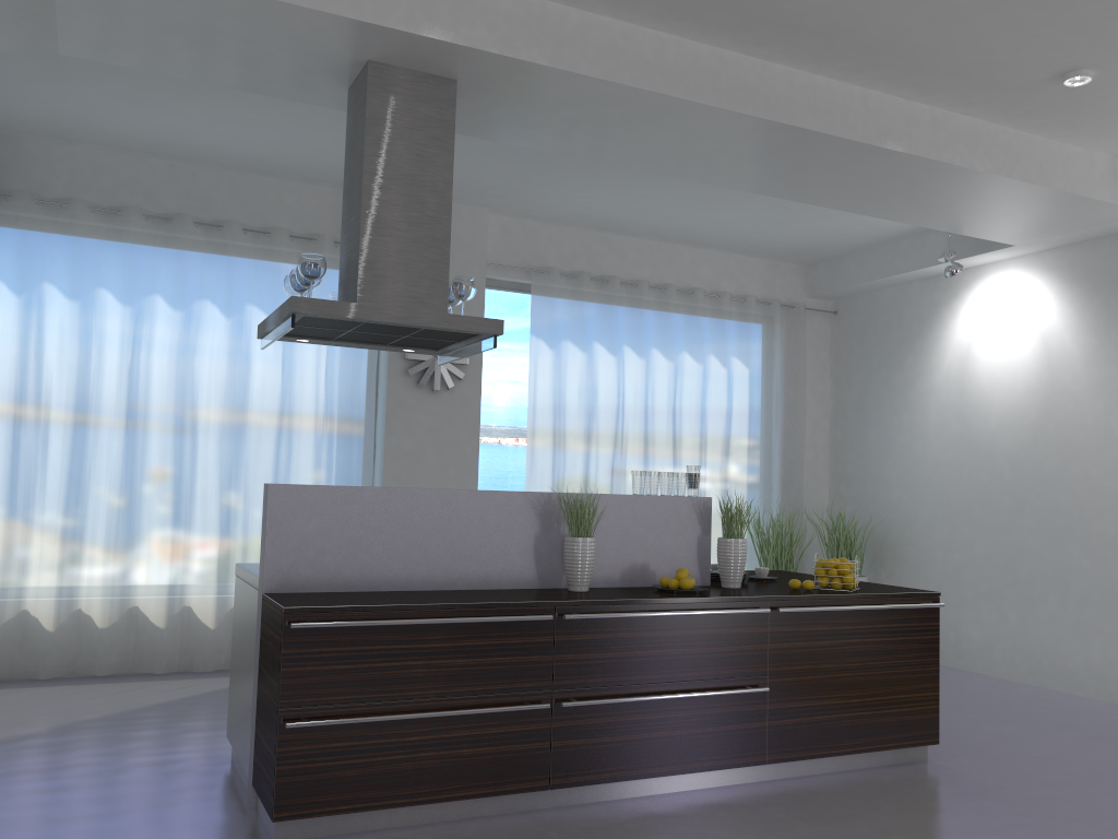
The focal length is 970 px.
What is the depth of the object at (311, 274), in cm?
432.5
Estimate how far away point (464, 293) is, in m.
4.620
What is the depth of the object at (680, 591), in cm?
457.4
